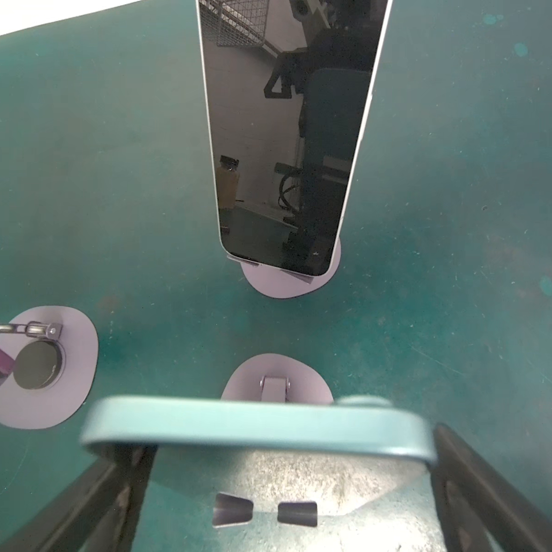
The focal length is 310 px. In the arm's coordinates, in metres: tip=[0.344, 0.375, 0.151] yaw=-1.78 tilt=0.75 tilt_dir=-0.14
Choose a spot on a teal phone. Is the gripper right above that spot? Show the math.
Teal phone: at (258, 426)
Going straight down, the gripper lands at: (298, 400)
Gap right in the picture ≈ -0.002 m
Gap up in the picture ≈ 0.012 m, ignoring height (the point only appears below the landing spot because of the viewpoint)
Picture right, in the arm's axes = (cos(yaw), sin(yaw)) = (cos(-1.78), sin(-1.78)) = (-0.208, -0.978)
Picture up, in the arm's axes = (-sin(yaw), cos(yaw)) = (0.978, -0.208)
Move = gap right · picture right + gap up · picture up = -0.002 · (-0.208, -0.978) + 0.012 · (0.978, -0.208) = (0.012, -0.001) m
New position = tip + move = (0.344, 0.375) + (0.012, -0.001) = (0.356, 0.374) m
Length of the move = √(0.012² + (-0.001)²) = 0.012 m
Lined up (within 0.02 m)? 0.012 < 0.02, so yes
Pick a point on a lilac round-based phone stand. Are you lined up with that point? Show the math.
Lilac round-based phone stand: at (277, 377)
Going straight down, the gripper lands at: (298, 400)
Gap right in the picture ≈ -0.015 m
Gap up in the picture ≈ 0.014 m
Picture right, in the arm's axes = (cos(yaw), sin(yaw)) = (cos(-1.78), sin(-1.78)) = (-0.208, -0.978)
Picture up, in the arm's axes = (-sin(yaw), cos(yaw)) = (0.978, -0.208)
Move = gap right · picture right + gap up · picture up = -0.015 · (-0.208, -0.978) + 0.014 · (0.978, -0.208) = (0.017, 0.012) m
New position = tip + move = (0.344, 0.375) + (0.017, 0.012) = (0.361, 0.387) m
Length of the move = √(0.017² + 0.012²) = 0.021 m
Lined up (within 0.02 m)? 0.021 ≥ 0.02, so no
